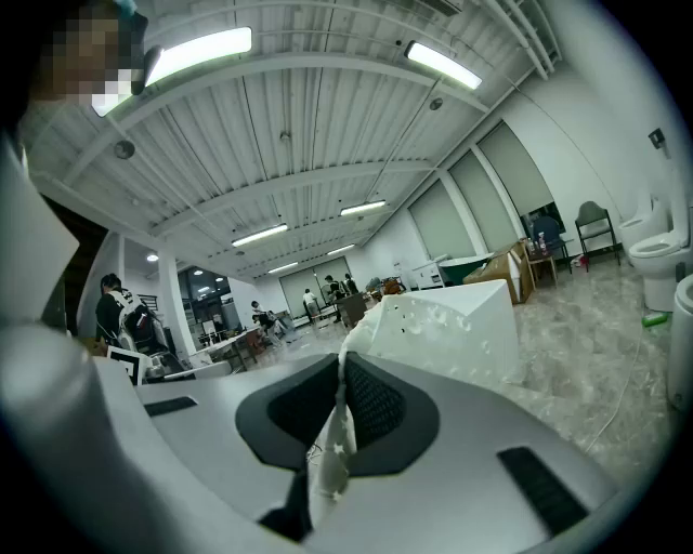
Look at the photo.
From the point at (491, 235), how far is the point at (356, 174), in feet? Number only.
10.0
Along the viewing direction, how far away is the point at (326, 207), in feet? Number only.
12.6
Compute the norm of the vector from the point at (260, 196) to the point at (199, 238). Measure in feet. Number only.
6.1
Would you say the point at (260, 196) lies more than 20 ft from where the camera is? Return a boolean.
False
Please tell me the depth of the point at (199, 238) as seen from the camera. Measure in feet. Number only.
9.0
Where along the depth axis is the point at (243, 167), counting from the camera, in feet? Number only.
6.0
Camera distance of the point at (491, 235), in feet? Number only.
9.0
